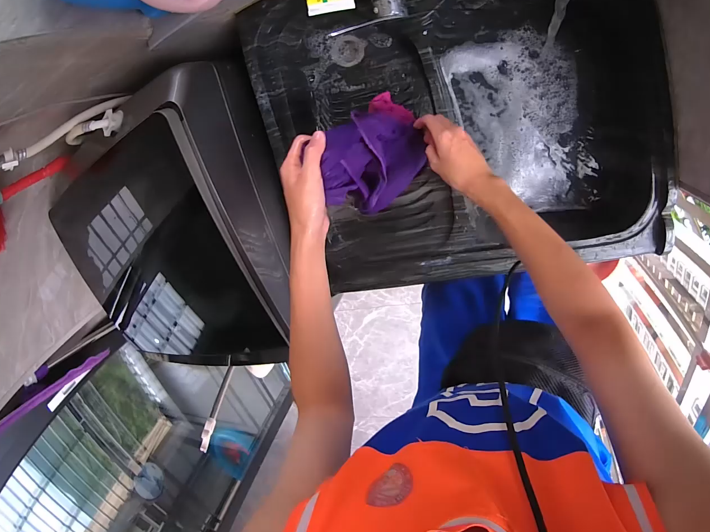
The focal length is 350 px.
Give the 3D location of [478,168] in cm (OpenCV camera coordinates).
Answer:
(16.1, -13.0, 42.2)

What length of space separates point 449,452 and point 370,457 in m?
0.066

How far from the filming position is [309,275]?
0.402 m

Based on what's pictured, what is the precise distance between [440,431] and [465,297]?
43.4 centimetres

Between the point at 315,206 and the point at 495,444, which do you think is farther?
the point at 315,206

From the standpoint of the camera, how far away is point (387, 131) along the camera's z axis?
17.65 inches

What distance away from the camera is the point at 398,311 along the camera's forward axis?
1575 millimetres

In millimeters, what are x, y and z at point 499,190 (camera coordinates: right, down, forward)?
(180, -97, 399)

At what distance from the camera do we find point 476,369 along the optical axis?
0.443 metres

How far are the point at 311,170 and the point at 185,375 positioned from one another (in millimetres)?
2709

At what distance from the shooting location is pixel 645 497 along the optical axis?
0.410 feet

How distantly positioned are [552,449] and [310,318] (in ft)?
0.962

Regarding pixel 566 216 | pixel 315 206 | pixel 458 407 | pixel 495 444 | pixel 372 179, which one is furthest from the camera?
pixel 566 216

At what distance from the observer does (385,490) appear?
21.4cm

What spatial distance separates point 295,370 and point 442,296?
0.401m

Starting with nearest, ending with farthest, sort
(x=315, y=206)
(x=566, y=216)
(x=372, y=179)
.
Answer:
(x=315, y=206) → (x=372, y=179) → (x=566, y=216)

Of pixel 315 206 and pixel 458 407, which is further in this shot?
pixel 315 206

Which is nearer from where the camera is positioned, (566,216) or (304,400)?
(304,400)

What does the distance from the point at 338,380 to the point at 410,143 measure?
361 mm

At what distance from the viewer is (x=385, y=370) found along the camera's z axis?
1.797 meters

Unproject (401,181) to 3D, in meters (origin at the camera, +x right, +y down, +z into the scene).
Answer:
(0.072, -0.136, 0.538)

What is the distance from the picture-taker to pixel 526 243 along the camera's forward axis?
1.206 feet

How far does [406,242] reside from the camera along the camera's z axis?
58.4 cm
